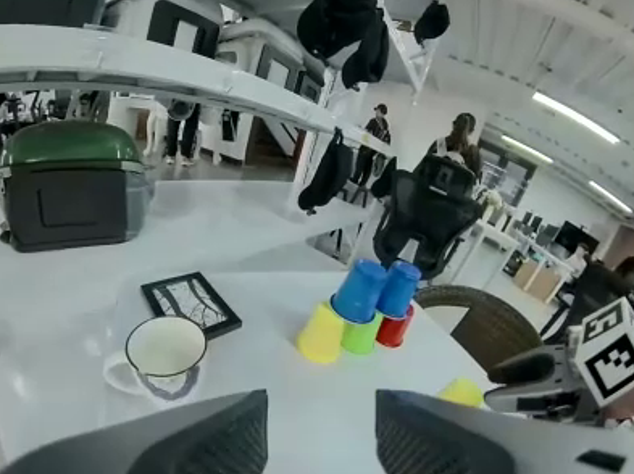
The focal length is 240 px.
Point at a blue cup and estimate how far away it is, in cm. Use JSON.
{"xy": [352, 302], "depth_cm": 34.0}
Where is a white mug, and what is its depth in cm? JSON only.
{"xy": [158, 363], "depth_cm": 21.0}
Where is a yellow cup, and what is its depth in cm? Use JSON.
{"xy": [320, 337], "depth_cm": 35.1}
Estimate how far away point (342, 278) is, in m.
0.602
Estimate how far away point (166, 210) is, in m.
0.661
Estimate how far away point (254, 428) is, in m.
0.085
